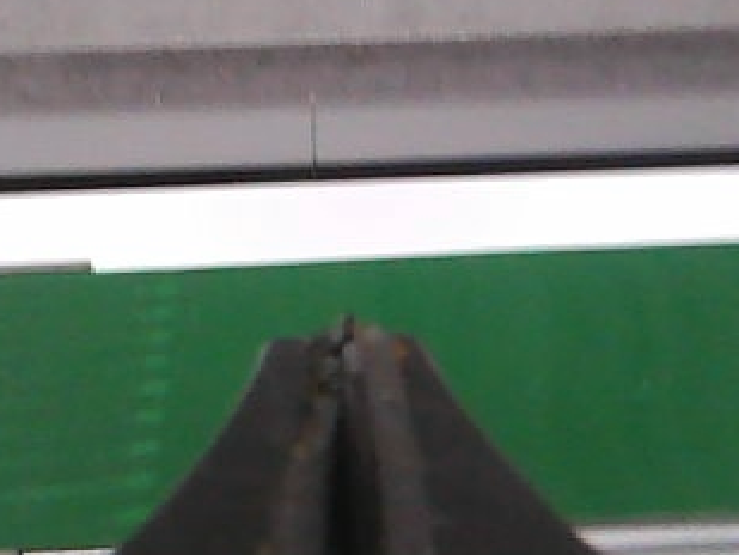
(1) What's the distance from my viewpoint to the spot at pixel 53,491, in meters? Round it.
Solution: 0.39 meters
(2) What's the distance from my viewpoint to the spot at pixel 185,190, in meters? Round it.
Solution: 0.66 meters
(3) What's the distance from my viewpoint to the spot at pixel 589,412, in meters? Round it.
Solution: 0.42 meters
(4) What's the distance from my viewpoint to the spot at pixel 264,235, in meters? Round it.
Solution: 0.62 meters
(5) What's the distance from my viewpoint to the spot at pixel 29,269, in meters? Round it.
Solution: 0.49 meters
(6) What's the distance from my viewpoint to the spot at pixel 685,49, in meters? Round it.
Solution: 0.62 meters
